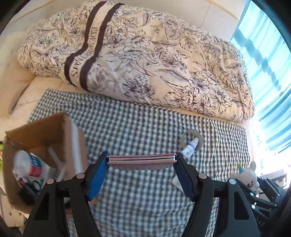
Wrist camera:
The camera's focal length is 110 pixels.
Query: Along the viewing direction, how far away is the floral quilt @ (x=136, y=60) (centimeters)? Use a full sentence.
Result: As far as I can tell, the floral quilt @ (x=136, y=60) is 39.4 cm from the camera.
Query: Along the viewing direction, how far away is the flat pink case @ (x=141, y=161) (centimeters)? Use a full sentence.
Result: As far as I can tell, the flat pink case @ (x=141, y=161) is 10.2 cm from the camera.
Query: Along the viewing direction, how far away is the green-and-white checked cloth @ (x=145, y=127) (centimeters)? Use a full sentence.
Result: As far as I can tell, the green-and-white checked cloth @ (x=145, y=127) is 36.6 cm from the camera.
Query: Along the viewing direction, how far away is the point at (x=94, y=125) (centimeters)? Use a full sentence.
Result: As far as I can tell, the point at (x=94, y=125) is 34.6 cm from the camera.
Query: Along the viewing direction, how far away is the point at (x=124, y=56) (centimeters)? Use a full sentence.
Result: As far as I can tell, the point at (x=124, y=56) is 40.0 cm from the camera.
